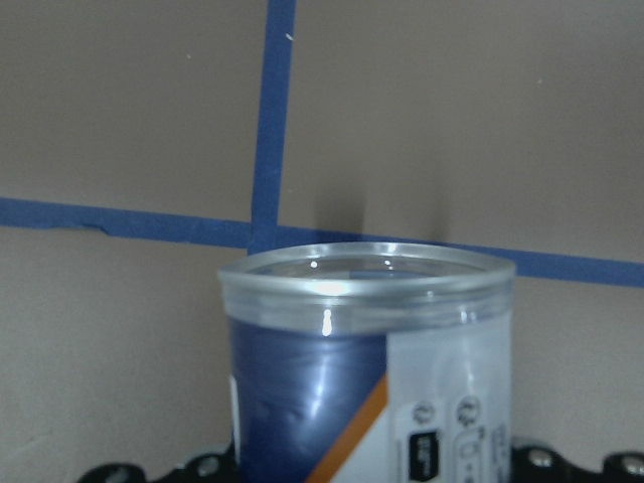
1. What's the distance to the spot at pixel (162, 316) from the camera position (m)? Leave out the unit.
0.169
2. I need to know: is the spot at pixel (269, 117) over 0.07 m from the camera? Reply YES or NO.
YES
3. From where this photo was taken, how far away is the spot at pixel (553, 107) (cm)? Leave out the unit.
17.6
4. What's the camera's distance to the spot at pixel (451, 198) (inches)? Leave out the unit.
6.9
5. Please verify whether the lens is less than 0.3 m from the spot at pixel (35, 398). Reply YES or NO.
YES
